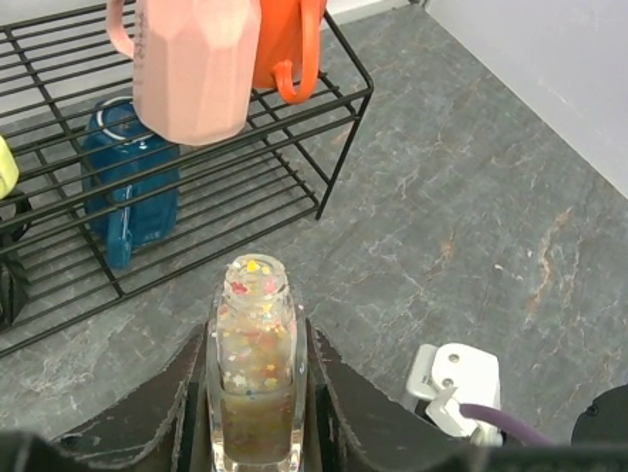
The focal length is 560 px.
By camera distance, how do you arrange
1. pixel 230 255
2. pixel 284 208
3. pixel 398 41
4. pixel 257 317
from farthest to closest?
pixel 398 41
pixel 284 208
pixel 230 255
pixel 257 317

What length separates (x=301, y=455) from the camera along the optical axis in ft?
0.437

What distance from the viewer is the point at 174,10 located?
1.050 ft

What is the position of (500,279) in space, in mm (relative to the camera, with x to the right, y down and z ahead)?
(190, 45, 584)

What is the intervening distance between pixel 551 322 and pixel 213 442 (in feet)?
1.701

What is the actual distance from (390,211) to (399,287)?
0.092 m

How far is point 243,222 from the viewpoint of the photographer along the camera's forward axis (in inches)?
21.21

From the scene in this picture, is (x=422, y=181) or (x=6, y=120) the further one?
(x=422, y=181)

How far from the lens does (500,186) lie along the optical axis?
66.1 centimetres

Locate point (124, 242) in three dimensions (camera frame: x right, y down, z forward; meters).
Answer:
(-0.146, 0.005, 0.419)

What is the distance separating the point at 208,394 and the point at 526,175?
641 millimetres

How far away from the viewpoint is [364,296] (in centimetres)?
53.0

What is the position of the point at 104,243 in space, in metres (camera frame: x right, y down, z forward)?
(-0.185, 0.007, 0.479)

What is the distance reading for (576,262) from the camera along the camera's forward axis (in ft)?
2.051

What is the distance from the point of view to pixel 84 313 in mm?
442

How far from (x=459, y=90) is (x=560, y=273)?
0.899 ft

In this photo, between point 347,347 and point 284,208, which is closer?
point 347,347

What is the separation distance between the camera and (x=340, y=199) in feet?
1.928

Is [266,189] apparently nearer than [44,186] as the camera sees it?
No

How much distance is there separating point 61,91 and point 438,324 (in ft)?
1.455

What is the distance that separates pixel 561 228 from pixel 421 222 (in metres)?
0.173

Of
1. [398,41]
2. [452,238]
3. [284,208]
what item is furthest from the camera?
[398,41]

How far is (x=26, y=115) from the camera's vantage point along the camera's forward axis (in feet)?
1.776
